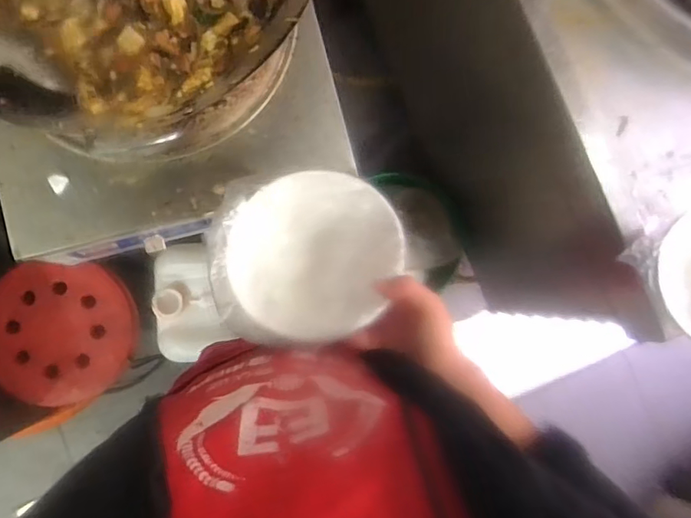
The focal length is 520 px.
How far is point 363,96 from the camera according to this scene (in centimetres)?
132.3

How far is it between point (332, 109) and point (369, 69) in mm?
708

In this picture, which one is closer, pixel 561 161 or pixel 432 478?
pixel 432 478

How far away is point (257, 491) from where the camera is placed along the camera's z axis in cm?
27.1

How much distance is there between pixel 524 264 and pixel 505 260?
7.1cm

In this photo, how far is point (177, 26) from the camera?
569 mm

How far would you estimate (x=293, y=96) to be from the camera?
744 mm

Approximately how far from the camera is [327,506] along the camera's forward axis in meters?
0.258

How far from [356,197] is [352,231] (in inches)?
1.31

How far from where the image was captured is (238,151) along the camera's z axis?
736 millimetres

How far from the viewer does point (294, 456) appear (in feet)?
0.981

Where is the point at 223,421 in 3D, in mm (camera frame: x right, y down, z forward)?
(-79, 106, 334)

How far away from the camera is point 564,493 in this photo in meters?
0.281

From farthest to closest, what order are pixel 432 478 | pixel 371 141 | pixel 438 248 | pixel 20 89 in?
1. pixel 371 141
2. pixel 438 248
3. pixel 20 89
4. pixel 432 478

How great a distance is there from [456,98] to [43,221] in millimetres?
775

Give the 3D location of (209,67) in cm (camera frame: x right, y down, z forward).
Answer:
(-15.2, -21.4, 57.7)

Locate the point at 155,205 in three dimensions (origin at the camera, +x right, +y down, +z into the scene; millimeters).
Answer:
(-264, -74, 710)

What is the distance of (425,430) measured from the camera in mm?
299

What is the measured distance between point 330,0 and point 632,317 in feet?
3.590

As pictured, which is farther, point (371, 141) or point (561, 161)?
point (371, 141)

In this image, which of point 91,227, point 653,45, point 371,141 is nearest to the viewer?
point 91,227

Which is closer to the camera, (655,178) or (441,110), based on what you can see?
(655,178)

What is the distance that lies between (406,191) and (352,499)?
79.2cm
